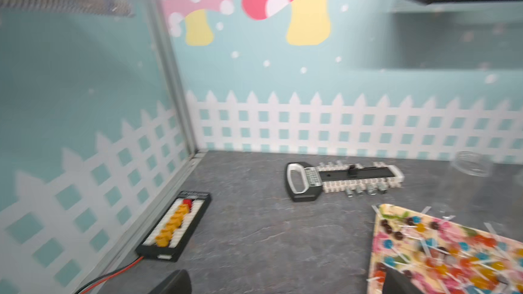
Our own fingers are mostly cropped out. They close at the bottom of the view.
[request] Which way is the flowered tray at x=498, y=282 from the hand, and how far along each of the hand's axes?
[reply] 307mm to the right / 178mm down / 125mm forward
